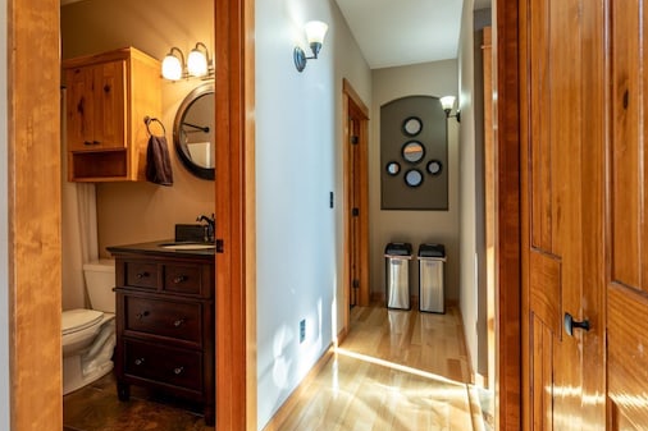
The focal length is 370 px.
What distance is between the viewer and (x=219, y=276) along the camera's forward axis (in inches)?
61.5

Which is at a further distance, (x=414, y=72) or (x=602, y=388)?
(x=414, y=72)

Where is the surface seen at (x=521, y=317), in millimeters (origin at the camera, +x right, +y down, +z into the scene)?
(593, 306, 1132)

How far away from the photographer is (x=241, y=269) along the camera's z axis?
153 cm

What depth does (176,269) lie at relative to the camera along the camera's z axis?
1.87 m

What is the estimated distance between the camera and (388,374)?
2.44 m

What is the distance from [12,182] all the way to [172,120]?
1.98 meters

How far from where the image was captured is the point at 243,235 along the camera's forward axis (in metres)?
1.53

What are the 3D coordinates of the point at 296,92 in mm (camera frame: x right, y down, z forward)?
(-157, -701, 2107)

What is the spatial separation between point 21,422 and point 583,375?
107 cm

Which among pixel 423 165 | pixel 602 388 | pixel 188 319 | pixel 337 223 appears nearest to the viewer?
pixel 602 388

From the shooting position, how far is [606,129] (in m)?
0.59

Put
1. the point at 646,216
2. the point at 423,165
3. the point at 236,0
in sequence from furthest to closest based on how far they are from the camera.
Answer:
the point at 423,165 → the point at 236,0 → the point at 646,216

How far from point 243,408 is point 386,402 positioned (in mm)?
897

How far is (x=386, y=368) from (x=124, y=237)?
207cm

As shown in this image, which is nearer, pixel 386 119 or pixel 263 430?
pixel 263 430

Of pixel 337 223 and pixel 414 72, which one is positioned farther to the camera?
pixel 414 72

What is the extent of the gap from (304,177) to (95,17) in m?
2.06

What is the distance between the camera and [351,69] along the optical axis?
11.2ft

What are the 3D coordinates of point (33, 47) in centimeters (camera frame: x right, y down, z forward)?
(-59, -34, 74)

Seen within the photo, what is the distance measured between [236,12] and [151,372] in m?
1.82

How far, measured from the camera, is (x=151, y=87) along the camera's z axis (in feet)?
8.18

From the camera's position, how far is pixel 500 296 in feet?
3.84
